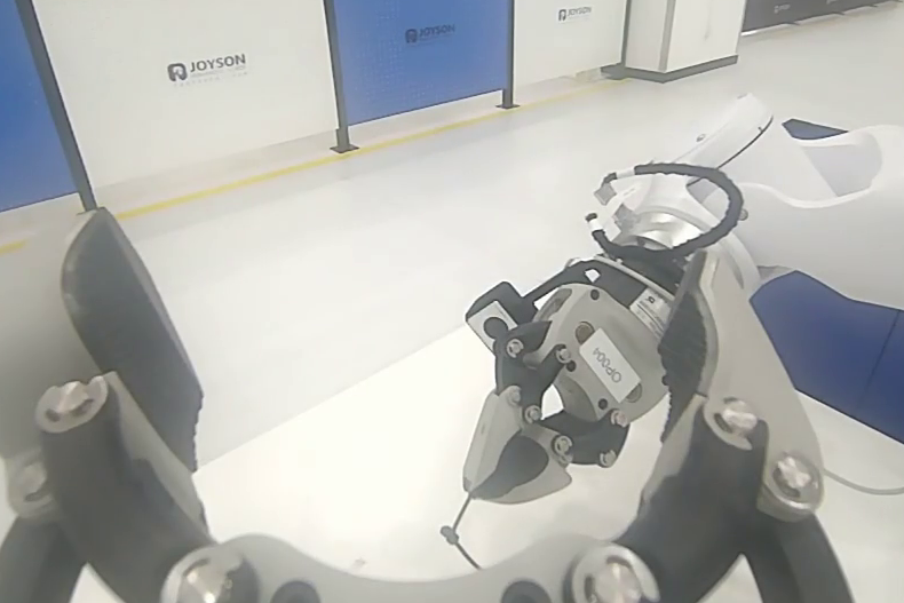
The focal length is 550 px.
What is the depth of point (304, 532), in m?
0.48
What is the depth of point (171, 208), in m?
2.85
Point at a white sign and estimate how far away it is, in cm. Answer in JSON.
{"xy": [172, 72], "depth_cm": 277.4}
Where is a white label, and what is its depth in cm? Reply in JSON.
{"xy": [599, 354], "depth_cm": 28.0}
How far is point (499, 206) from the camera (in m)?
2.68
